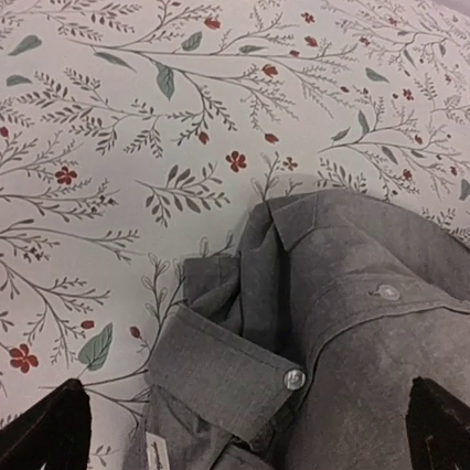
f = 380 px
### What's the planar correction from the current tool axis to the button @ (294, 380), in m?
0.024 m to the right, then 0.071 m down.

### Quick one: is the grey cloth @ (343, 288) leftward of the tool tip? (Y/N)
N.

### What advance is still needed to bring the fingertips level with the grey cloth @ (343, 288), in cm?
Roughly 8.5 cm.

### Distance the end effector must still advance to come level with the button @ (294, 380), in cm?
Roughly 6.7 cm.

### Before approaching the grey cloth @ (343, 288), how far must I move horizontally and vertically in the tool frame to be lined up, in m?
0.047 m to the right, then 0.023 m down.

